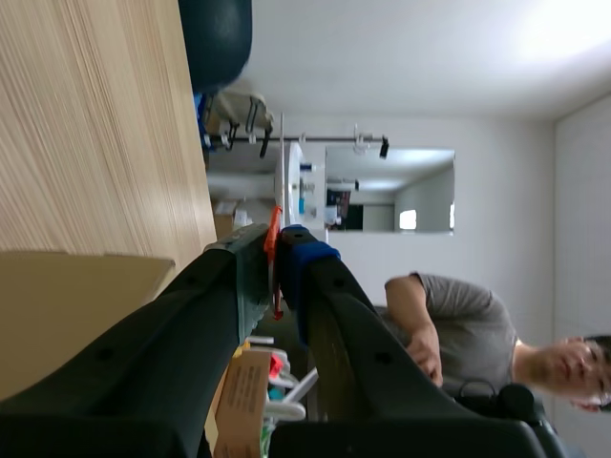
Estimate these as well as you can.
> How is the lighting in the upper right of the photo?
Very bright, with a washed-out glare
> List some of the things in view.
Gripper, man, wood-grain surface, cardboard box, white walls
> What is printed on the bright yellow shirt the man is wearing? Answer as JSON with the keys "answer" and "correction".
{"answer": null, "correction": "The man's shirt is grey, not bright yellow."}
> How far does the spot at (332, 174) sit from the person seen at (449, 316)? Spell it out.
seven feet
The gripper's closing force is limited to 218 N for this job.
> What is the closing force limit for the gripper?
218 N
